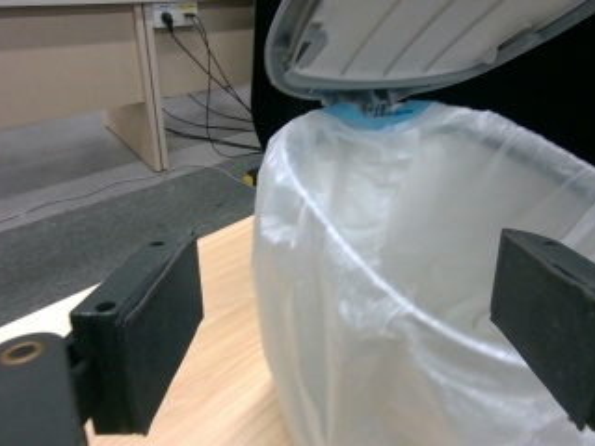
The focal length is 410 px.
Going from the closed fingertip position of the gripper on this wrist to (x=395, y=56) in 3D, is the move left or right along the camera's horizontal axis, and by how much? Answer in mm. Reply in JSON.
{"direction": "right", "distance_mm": 44}

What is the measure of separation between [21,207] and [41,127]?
653 mm

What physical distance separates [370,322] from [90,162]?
1.91 meters

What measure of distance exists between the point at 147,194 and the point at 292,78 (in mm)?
1540

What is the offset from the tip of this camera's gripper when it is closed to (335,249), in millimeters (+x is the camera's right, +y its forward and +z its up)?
(0, 47, -3)

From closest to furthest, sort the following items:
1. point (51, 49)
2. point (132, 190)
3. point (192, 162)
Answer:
point (51, 49)
point (132, 190)
point (192, 162)

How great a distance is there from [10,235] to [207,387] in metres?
1.36

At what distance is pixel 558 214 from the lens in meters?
0.25

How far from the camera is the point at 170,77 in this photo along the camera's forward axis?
5.192 feet

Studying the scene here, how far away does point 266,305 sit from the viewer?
219mm

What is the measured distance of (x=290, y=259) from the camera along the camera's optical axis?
187 millimetres

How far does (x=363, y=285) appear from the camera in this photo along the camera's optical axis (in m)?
0.15

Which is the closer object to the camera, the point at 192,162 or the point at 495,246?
the point at 495,246

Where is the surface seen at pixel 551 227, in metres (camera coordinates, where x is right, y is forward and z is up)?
(0.166, 0.255, -0.003)

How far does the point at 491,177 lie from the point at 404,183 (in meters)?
0.06

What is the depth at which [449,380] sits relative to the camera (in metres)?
0.13

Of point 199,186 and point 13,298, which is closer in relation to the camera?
point 13,298

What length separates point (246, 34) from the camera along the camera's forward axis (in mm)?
1659

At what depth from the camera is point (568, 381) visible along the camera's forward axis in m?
0.07

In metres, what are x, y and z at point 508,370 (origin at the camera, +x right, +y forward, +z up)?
(0.067, 0.125, -0.047)

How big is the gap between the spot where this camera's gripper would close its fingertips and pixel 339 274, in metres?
0.04

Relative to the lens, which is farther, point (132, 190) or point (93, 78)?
point (132, 190)

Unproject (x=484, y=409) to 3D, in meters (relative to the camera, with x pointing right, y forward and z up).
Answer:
(0.063, 0.132, -0.063)

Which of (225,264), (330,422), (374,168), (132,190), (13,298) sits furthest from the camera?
(132,190)

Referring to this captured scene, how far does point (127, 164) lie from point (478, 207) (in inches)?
69.04

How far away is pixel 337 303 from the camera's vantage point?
0.15m

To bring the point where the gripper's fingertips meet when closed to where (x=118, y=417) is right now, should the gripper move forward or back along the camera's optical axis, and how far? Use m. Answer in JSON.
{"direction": "back", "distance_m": 0.045}
